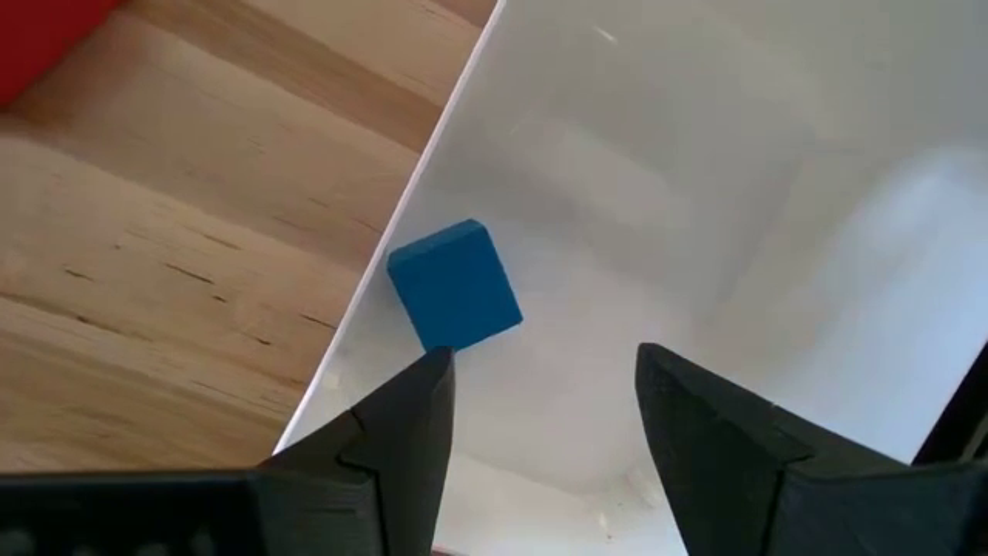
Q1. If the image is cropped to the columns between its right edge and the red block at (42,23)'s center, is the blue block at (448,275)'s center inside the crop?
[1] yes [2] no
A1. 1

Q2. If the blue block at (448,275) were turned to face toward the red block at (42,23), which way would it face in the image, left or right?
[1] right [2] left
A2. 2

